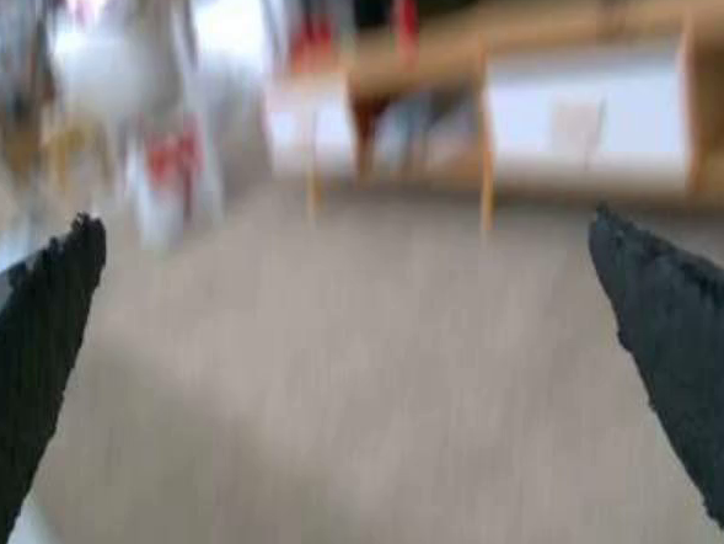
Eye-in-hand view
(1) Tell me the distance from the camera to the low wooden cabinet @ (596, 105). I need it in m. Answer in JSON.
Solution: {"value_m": 1.27}
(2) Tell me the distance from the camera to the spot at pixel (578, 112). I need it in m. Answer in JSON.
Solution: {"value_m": 1.30}
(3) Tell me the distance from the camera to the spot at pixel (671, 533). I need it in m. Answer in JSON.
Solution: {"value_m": 0.88}
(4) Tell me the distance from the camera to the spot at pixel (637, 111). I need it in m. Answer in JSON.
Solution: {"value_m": 1.21}
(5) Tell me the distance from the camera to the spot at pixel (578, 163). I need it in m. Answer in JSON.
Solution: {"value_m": 1.34}
